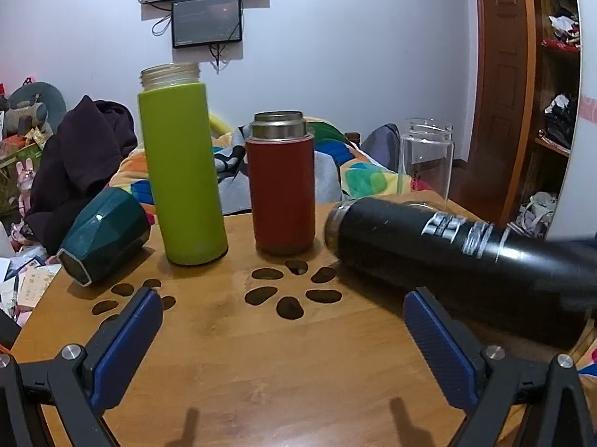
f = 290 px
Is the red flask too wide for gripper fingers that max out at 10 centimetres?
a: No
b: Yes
a
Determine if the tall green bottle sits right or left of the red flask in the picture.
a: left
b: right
a
